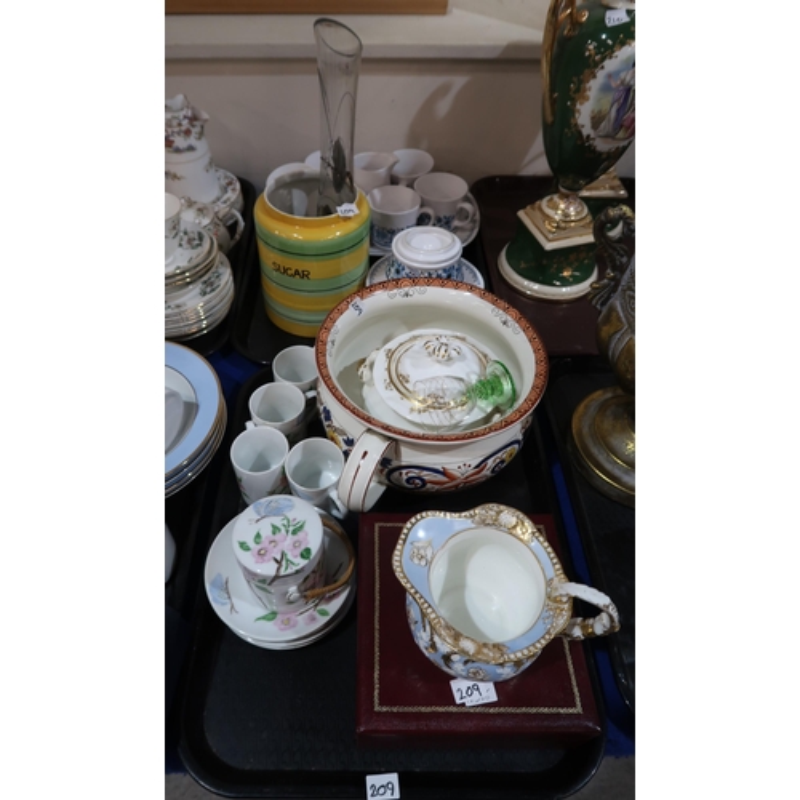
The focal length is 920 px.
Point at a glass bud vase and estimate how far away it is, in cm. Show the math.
Pixel: (336, 112)
Edges: (333, 213), (336, 21)
Apparent span = √((336 − 333)² + (213 − 21)²) = 192 px
Real span ≈ 19.5 cm
Distance = focal length × real span ÷ apparent span = 920 × 19.5 ÷ 192 = 93.4 cm
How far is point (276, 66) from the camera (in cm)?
112.7
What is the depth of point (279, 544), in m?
0.716
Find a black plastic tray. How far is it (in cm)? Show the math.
Pixel: (317, 685)
Edges: (183, 695), (592, 672)
Apparent span = √((592 − 183)² + (695 − 672)²) = 410 px
Real span ≈ 33.7 cm
Distance = focal length × real span ÷ apparent span = 920 × 33.7 ÷ 410 = 75.6 cm
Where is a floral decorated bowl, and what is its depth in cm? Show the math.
Pixel: (404, 445)
Edges: (340, 495), (492, 295)
Apparent span = √((492 − 340)² + (495 − 295)²) = 251 px
Real span ≈ 22.2 cm
Distance = focal length × real span ÷ apparent span = 920 × 22.2 ÷ 251 = 81.4 cm
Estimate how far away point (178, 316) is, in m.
0.978
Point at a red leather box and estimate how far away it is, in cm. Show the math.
Pixel: (429, 690)
Edges: (359, 616), (583, 741)
Apparent span = √((583 − 359)² + (741 − 616)²) = 257 px
Real span ≈ 19.6 cm
Distance = focal length × real span ÷ apparent span = 920 × 19.6 ÷ 257 = 70.2 cm
